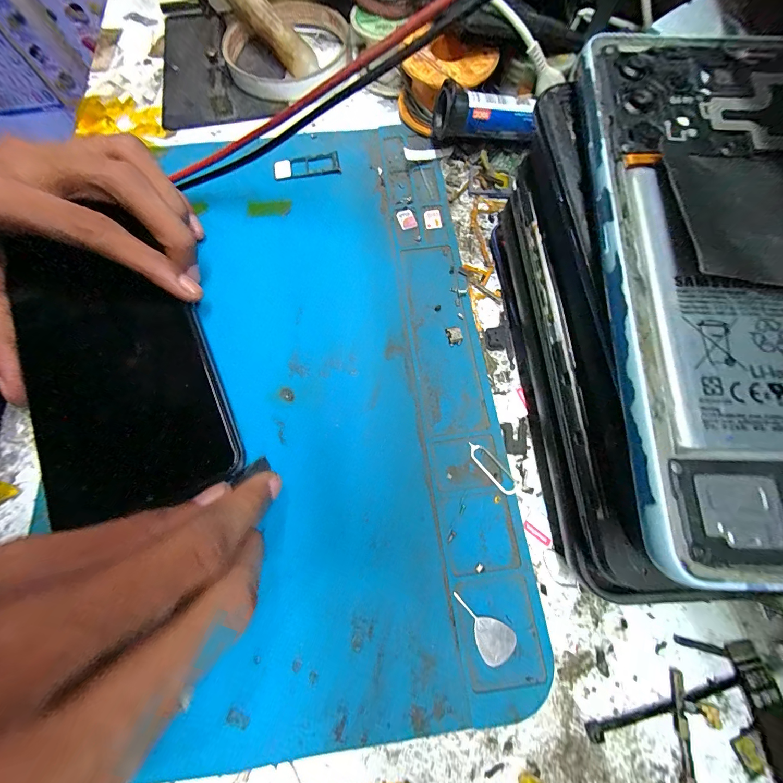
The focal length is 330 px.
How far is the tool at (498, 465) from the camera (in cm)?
14.1
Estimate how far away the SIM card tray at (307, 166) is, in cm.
19.8
